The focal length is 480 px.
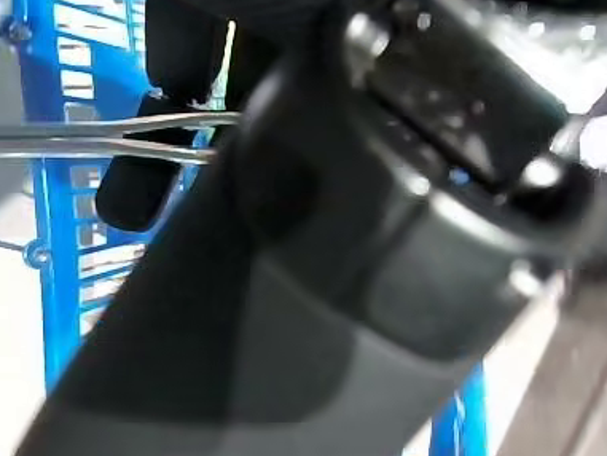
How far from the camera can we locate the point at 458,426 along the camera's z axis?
24.5 cm

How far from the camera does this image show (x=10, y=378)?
1.902ft

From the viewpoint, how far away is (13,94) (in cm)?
49.8

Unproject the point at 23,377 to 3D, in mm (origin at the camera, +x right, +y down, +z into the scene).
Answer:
(-315, 168, 584)

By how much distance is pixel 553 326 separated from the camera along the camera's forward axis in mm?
903

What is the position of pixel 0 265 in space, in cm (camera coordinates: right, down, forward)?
(-31.7, 3.9, 54.4)

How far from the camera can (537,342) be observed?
0.900 metres

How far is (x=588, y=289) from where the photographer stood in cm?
86.4

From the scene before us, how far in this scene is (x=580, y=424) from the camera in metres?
0.815

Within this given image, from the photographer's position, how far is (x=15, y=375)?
0.581 metres

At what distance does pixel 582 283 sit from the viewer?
2.880 feet
